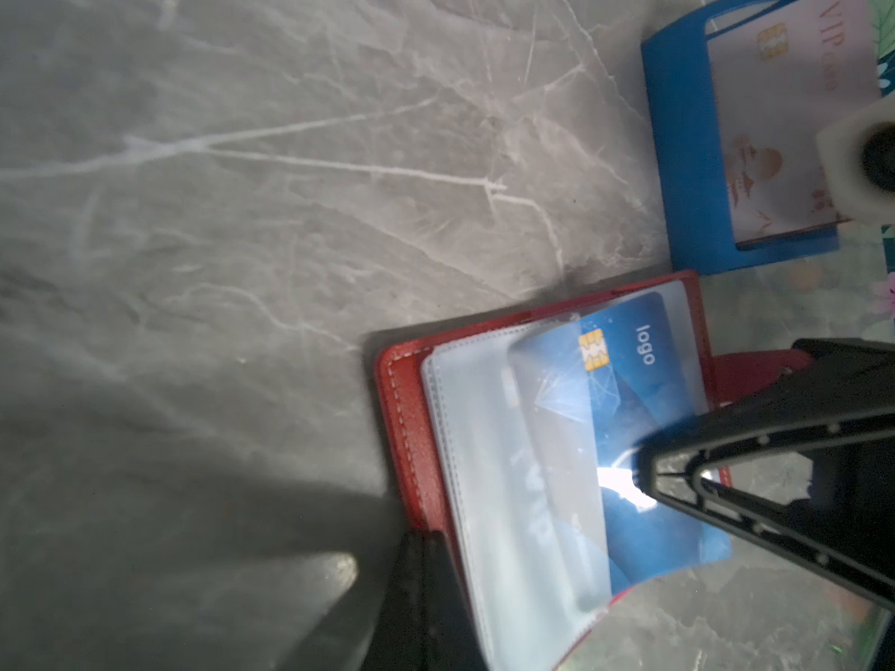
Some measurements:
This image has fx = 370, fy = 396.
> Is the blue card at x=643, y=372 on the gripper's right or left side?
Easy: right.
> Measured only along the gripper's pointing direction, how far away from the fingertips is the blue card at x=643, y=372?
I'd say 0.044 metres.
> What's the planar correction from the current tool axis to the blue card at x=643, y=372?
It's 0.073 metres right and 0.023 metres up in the gripper's frame.
